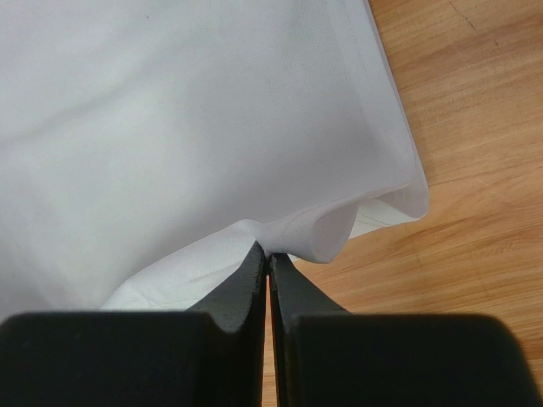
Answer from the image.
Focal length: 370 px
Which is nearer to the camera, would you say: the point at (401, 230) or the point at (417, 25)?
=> point at (417, 25)
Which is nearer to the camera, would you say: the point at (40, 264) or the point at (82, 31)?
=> point at (82, 31)
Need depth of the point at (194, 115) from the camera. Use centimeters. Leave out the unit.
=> 22.6
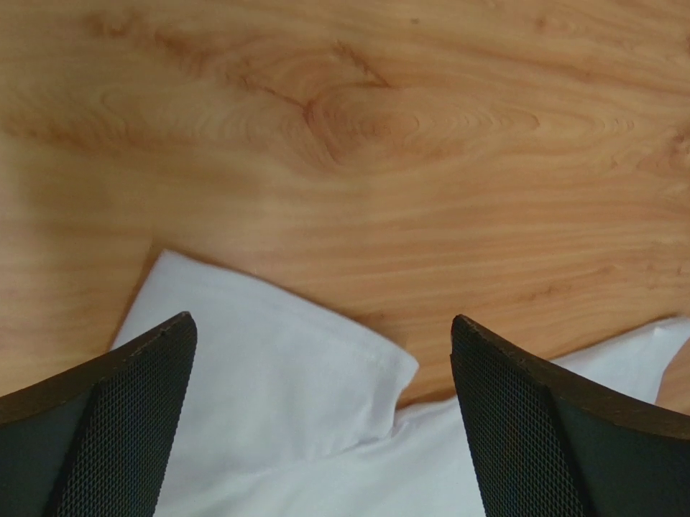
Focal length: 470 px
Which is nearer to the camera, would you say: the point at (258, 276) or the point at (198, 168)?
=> point at (198, 168)
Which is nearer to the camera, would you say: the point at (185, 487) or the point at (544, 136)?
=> point at (185, 487)
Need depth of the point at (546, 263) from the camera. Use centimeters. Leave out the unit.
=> 32.4
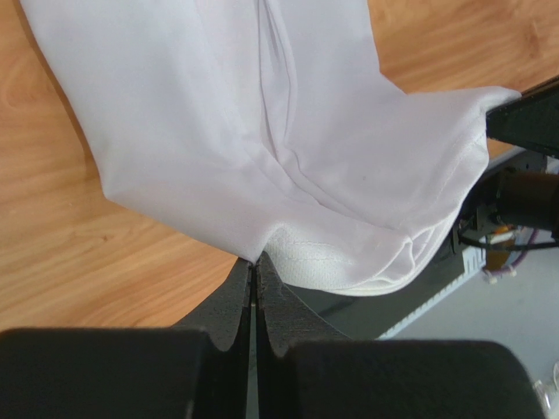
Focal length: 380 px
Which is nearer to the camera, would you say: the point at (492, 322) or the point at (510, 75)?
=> point at (510, 75)
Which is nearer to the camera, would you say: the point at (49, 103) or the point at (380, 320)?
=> point at (49, 103)
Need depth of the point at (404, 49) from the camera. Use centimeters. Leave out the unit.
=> 33.6
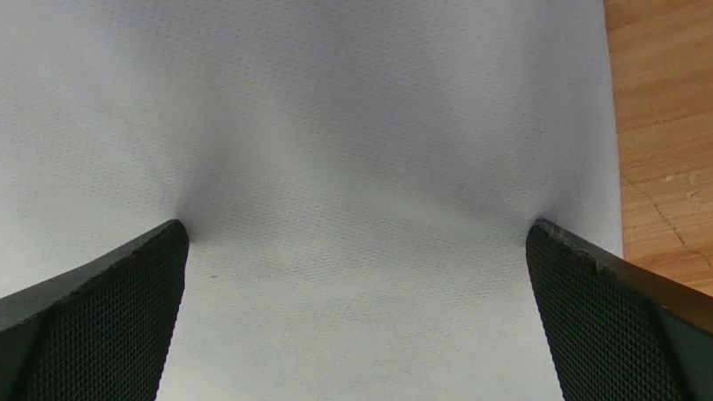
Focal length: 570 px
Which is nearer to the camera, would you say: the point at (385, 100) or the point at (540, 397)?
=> point at (385, 100)
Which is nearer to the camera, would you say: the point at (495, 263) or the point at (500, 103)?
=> point at (500, 103)
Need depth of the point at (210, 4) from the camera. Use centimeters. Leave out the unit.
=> 11.8
